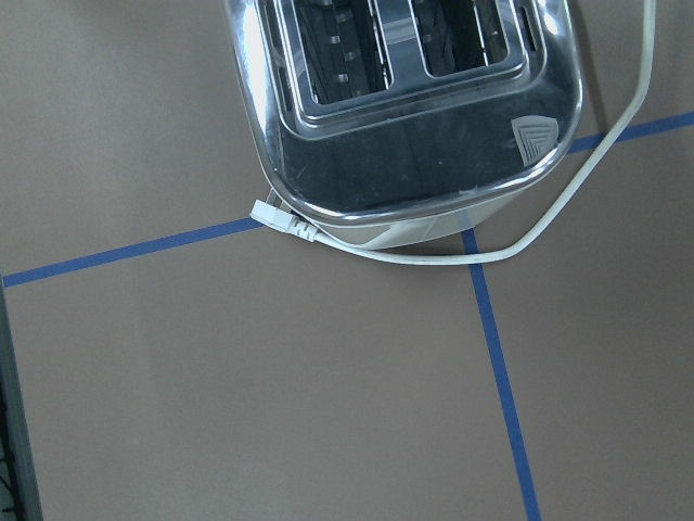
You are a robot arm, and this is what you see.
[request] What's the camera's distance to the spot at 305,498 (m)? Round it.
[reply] around 0.39 m
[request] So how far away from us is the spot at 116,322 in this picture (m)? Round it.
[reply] around 0.41 m
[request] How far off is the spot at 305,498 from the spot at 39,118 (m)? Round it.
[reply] around 0.39 m
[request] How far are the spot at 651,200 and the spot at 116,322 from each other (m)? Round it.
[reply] around 0.43 m
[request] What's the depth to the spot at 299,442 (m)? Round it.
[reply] around 0.40 m
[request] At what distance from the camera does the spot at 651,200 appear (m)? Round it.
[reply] around 0.38 m
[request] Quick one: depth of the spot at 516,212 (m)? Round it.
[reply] around 0.39 m
